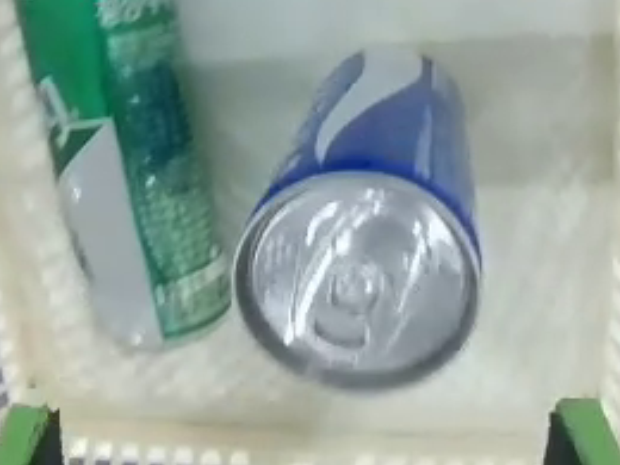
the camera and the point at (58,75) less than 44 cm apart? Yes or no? Yes
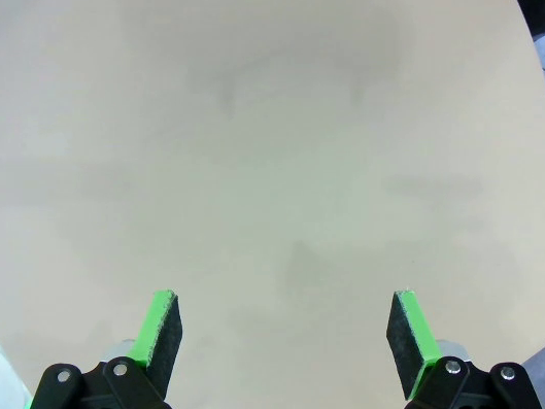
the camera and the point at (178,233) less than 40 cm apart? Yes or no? Yes
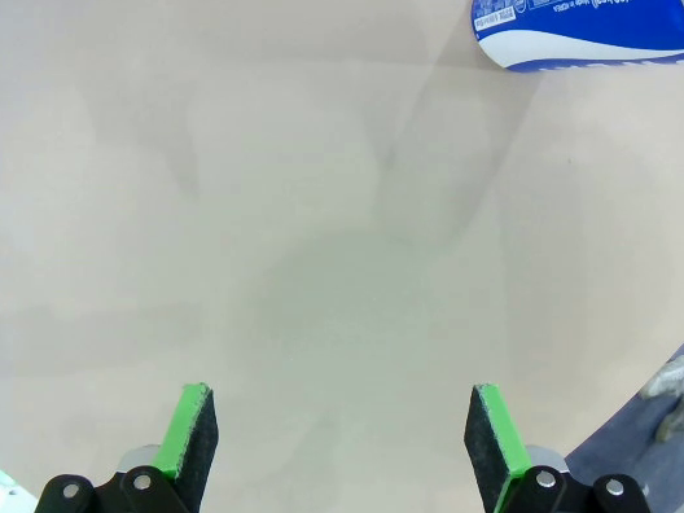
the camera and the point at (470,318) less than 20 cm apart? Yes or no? No
